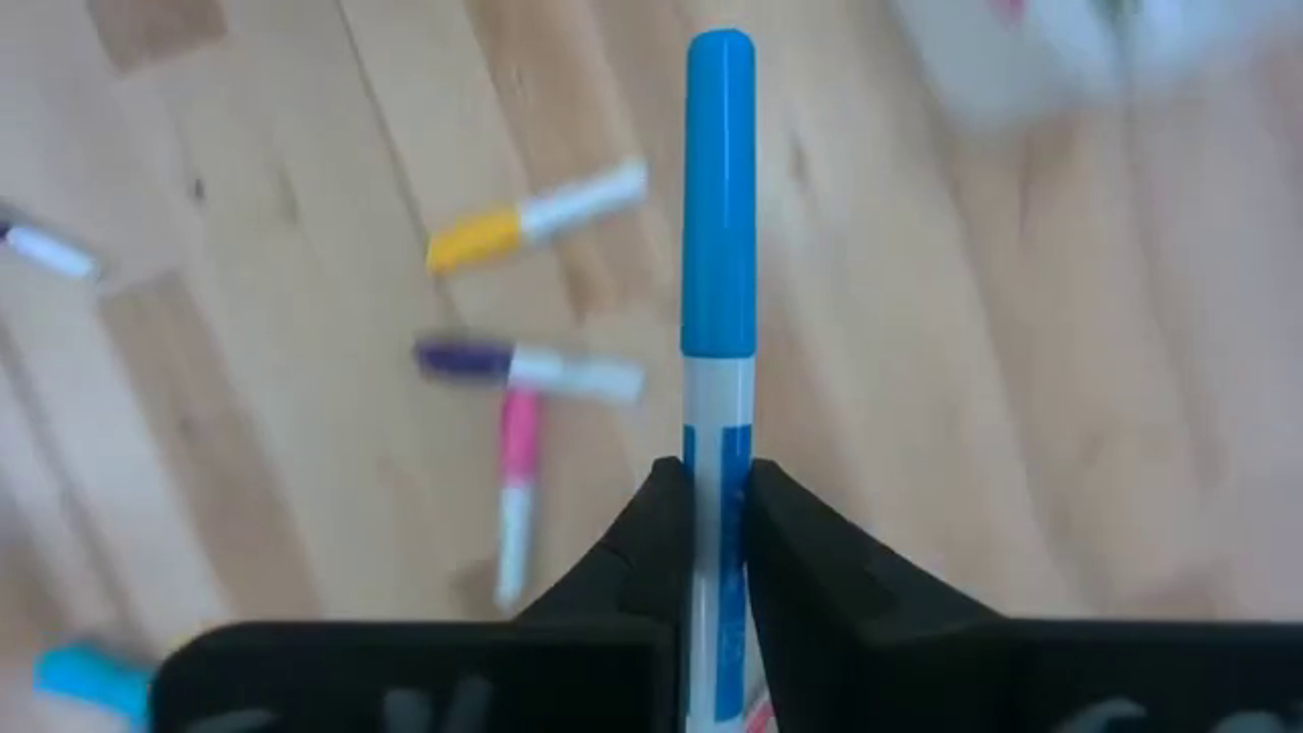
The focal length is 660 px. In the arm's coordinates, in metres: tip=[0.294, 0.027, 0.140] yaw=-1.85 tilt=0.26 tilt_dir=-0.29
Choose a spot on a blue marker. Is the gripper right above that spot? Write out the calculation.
Blue marker: at (717, 345)
Where the gripper would land: (679, 378)
Gap right in the picture ≈ -0.002 m
Gap up in the picture ≈ 0.023 m
Picture right, in the arm's axes = (cos(yaw), sin(yaw)) = (cos(-1.85), sin(-1.85)) = (-0.276, -0.961)
Picture up, in the arm's axes = (-sin(yaw), cos(yaw)) = (0.961, -0.276)
Move = gap right × picture right + gap up × picture up = -0.002 × (-0.276, -0.961) + 0.023 × (0.961, -0.276) = (0.023, -0.004) m
Target = tip + move = (0.294, 0.027) + (0.023, -0.004) = (0.317, 0.023) m
Distance to move = √(0.023² + (-0.004)²) = 0.023 m
Lined up (within 0.02 m)? 0.023 ≥ 0.02, so no
